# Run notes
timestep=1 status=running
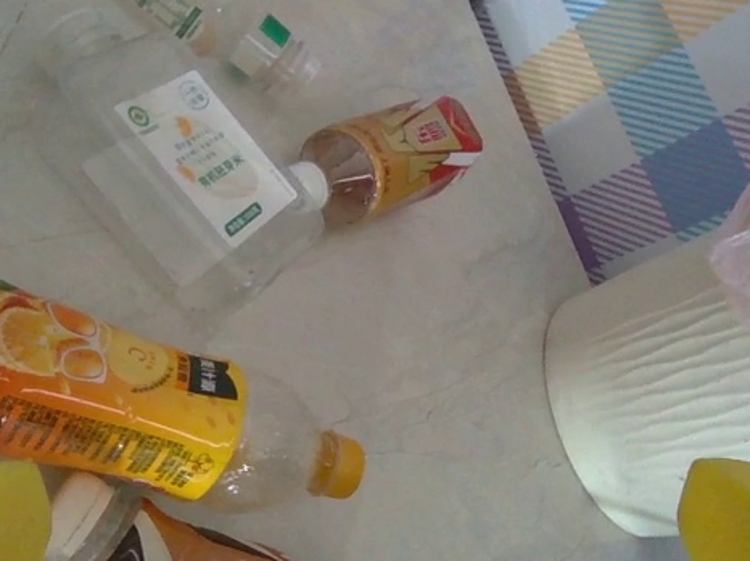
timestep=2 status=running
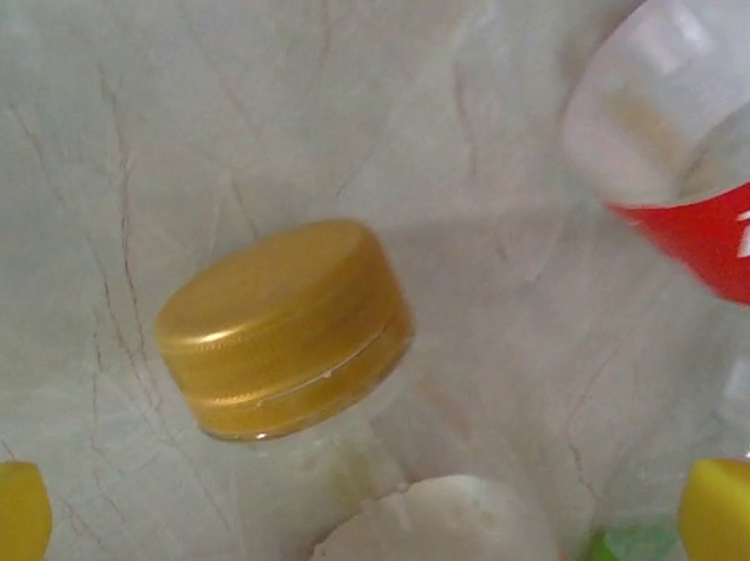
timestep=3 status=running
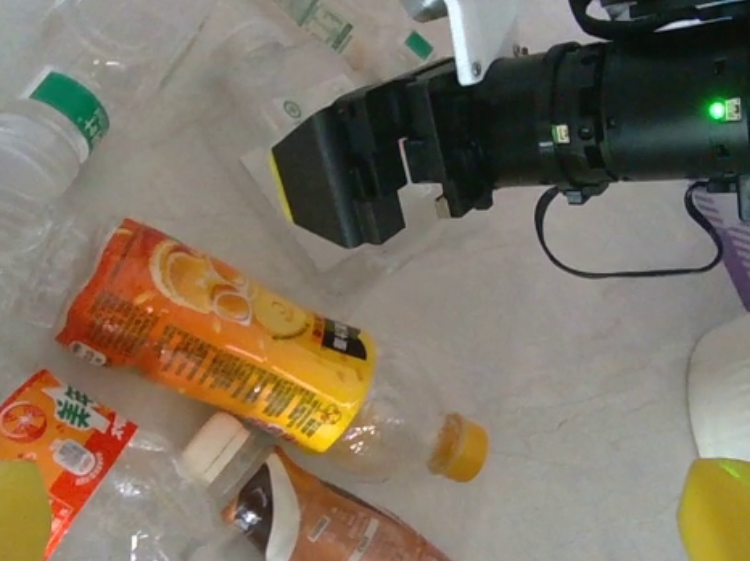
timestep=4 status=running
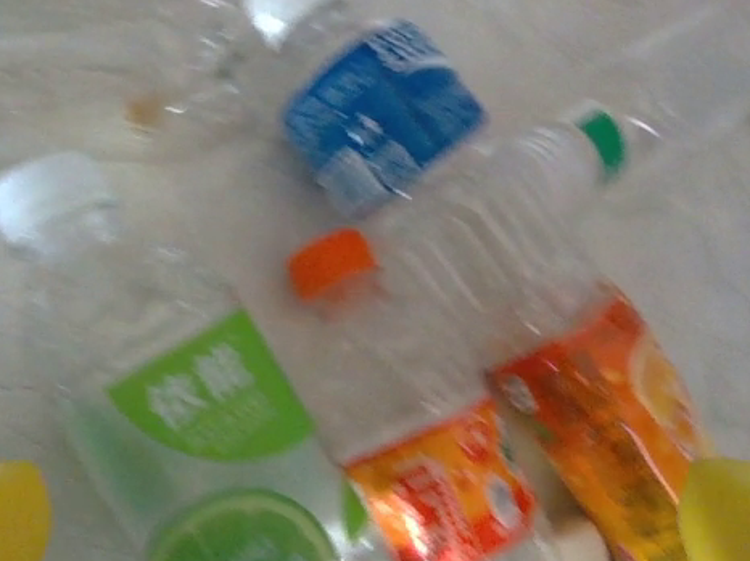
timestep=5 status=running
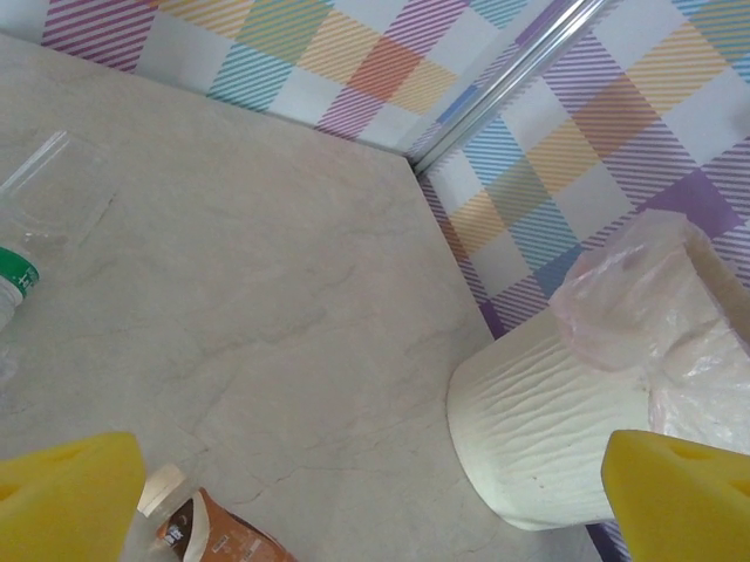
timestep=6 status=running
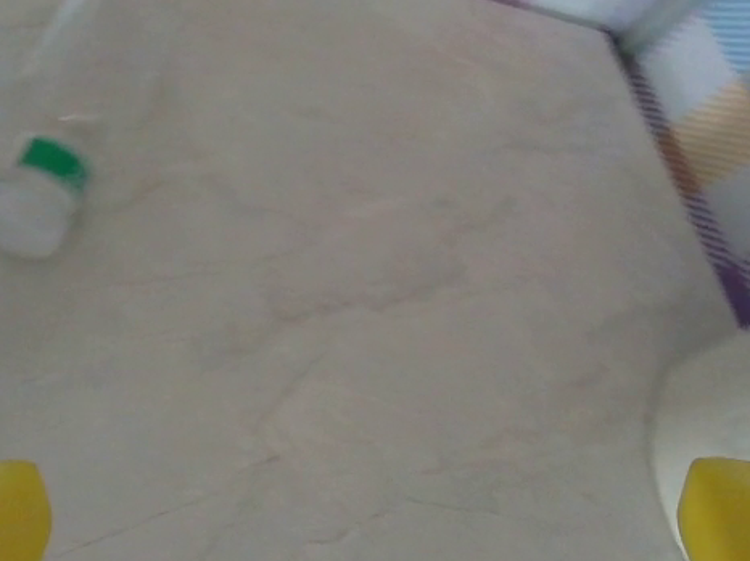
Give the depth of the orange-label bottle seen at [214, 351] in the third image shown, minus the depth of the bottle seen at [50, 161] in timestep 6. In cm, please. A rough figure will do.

-5

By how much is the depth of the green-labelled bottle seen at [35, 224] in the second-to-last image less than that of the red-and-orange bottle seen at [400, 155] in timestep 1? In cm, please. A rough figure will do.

10

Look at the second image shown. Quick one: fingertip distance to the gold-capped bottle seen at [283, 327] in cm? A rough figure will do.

3

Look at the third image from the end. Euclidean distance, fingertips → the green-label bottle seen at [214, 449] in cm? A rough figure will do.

8

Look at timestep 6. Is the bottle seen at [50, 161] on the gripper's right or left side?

left

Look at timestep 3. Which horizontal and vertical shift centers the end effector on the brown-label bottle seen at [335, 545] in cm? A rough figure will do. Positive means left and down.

(1, 14)

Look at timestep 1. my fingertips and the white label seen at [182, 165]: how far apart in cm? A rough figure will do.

24

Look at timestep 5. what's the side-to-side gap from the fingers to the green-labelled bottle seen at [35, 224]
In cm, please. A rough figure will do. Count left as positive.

23

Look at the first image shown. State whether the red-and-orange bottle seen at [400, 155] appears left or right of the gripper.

right

